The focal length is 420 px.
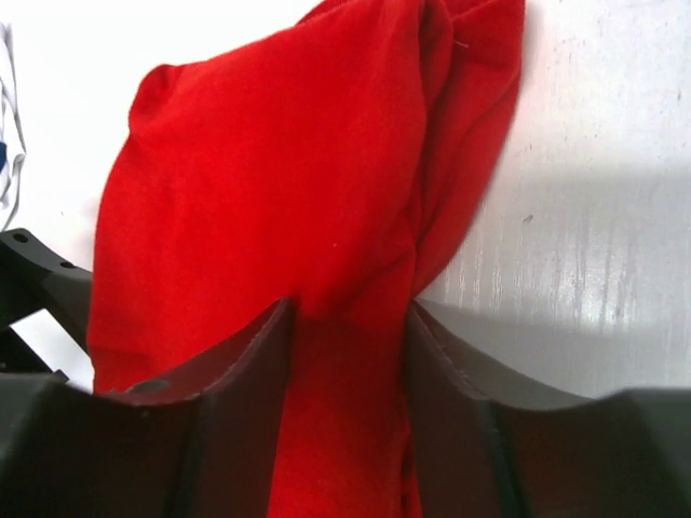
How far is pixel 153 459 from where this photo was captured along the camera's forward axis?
0.171ft

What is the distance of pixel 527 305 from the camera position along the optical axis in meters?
0.13

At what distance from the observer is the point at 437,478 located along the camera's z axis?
0.09 metres

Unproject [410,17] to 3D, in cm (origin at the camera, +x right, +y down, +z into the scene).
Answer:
(1.9, -7.3, 12.4)

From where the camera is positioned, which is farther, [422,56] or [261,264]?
[261,264]

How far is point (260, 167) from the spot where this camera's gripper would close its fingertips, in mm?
61

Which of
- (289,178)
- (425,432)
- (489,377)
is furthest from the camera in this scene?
(289,178)

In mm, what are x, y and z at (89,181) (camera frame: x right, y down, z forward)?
(-203, -65, 330)

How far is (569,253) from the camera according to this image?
4.76 inches

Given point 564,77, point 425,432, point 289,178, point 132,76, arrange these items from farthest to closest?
point 132,76
point 289,178
point 564,77
point 425,432

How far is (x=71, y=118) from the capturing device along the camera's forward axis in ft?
1.19

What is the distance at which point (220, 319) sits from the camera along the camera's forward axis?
0.16 metres

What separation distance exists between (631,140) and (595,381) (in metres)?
0.07

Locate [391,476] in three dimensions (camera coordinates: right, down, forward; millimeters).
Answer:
(15, 70, 138)

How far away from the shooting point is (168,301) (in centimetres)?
17.8

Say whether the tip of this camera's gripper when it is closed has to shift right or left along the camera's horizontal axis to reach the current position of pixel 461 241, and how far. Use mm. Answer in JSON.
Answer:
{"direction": "right", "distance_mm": 40}

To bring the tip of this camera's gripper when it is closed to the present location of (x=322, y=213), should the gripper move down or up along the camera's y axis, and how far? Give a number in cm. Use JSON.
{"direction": "up", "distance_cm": 3.5}

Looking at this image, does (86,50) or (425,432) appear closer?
(425,432)

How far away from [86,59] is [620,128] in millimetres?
398

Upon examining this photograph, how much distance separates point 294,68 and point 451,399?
0.395 ft

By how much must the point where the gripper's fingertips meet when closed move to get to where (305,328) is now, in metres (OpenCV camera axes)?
(-0.013, 0.004, -0.007)

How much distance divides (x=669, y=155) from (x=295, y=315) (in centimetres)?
11.7

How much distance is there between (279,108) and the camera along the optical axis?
0.15 m

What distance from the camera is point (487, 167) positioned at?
0.14 meters

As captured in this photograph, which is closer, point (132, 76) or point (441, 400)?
point (441, 400)

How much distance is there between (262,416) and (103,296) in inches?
5.15

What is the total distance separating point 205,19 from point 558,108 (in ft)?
0.69
